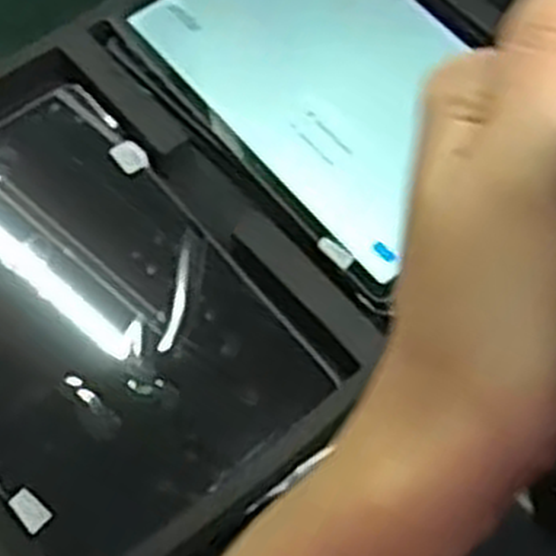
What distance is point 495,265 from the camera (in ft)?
0.630

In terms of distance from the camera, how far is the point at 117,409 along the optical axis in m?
0.540

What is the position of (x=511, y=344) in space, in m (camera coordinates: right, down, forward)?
(0.043, 0.012, 0.190)

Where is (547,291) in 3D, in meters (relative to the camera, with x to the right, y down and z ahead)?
(0.048, 0.002, 0.187)

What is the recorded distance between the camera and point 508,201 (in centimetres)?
19.2

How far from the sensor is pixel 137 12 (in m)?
0.643

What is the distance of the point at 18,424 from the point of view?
52.6cm

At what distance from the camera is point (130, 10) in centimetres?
64.7

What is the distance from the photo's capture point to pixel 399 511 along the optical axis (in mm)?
208

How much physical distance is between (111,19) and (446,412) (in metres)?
0.498

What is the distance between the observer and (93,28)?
0.642 m

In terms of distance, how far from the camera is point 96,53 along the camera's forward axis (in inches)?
25.12

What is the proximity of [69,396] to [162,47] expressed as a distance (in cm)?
22.9

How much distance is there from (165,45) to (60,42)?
0.211 feet

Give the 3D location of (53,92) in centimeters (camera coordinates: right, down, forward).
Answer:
(-13.7, -11.3, 63.4)
